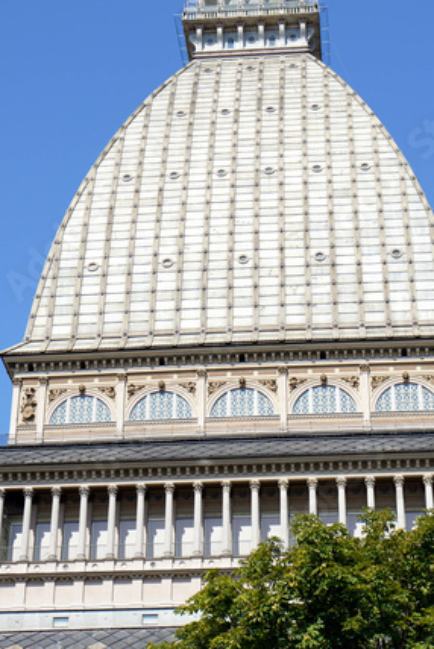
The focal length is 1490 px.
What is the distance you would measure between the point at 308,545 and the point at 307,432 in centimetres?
3777

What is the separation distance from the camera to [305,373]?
7761 cm

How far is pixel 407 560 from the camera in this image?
38.4 metres

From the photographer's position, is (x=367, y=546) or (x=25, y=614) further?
(x=25, y=614)

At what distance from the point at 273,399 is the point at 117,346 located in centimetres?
923

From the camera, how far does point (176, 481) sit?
70858 millimetres

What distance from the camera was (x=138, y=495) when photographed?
71.0m

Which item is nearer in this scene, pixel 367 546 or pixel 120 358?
pixel 367 546

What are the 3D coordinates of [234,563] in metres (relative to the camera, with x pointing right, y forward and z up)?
(0.79, 68.20, -10.81)

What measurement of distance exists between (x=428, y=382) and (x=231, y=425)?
34.2 feet

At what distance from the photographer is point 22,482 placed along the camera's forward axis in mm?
72239

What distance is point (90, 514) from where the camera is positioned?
71758 millimetres

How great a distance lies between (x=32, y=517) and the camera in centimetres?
7210

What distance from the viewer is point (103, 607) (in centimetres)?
6858

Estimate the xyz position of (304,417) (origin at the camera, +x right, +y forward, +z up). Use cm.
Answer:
(445, 7626, -477)

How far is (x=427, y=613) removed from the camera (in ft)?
119

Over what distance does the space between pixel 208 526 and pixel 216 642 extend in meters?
32.7

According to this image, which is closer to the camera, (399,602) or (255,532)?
(399,602)

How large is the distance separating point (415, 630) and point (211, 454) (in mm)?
35042

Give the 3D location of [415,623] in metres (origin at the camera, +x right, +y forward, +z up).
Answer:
(4.75, 36.17, -7.17)

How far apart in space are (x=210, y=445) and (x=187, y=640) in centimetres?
3297
